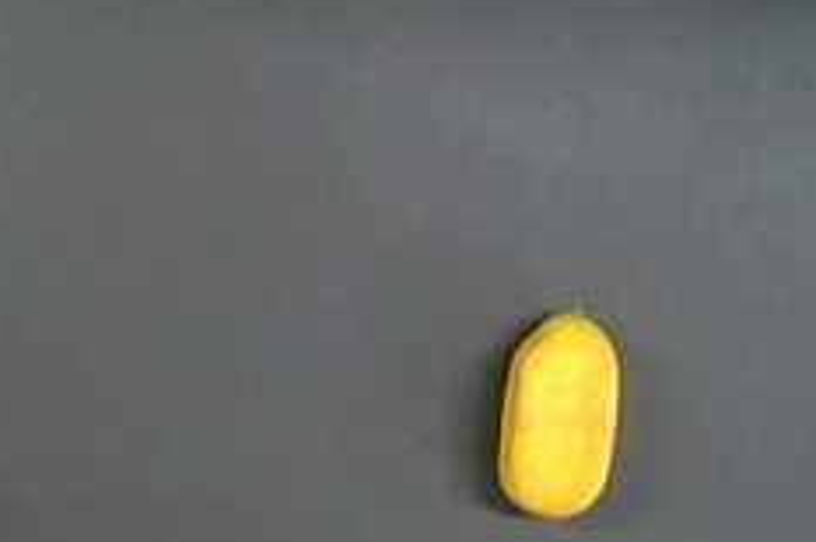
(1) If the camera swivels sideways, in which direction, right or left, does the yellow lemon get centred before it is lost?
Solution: right
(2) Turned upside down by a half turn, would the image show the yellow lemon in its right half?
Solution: no
